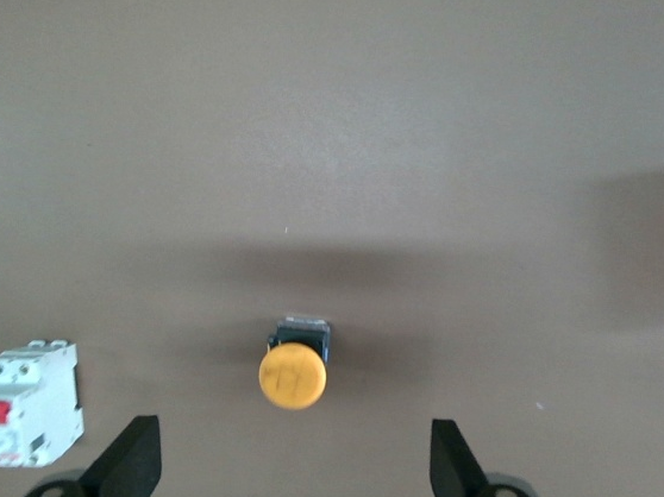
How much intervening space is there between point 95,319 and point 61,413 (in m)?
0.069

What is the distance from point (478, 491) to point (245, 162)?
26.8 cm

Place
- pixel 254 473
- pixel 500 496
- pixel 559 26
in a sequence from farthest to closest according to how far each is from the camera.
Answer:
pixel 254 473 → pixel 559 26 → pixel 500 496

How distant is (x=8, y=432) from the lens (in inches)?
10.91

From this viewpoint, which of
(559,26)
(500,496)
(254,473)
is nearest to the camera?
(500,496)

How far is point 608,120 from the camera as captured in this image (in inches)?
12.57

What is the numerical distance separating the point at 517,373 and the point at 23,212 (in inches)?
15.11

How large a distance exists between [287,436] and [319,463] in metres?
0.032

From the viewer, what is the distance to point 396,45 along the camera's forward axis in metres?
0.319

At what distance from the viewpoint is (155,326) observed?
0.342 metres

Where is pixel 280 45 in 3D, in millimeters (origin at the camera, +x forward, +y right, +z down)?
(321, -36, -140)

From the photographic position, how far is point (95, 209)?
335mm

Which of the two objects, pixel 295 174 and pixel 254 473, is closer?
pixel 295 174

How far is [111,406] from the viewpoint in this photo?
0.348 meters

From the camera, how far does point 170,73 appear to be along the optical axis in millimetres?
325

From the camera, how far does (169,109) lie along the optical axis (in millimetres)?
327

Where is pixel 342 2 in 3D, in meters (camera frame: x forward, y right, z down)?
(0.317, 0.007, -0.167)

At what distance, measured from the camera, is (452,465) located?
11.9 cm

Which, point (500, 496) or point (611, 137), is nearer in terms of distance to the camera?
point (500, 496)

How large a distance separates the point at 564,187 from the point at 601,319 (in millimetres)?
100

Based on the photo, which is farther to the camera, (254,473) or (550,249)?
(254,473)

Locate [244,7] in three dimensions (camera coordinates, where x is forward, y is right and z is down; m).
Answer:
(0.319, -0.060, -0.165)

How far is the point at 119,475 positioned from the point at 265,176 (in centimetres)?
23.9
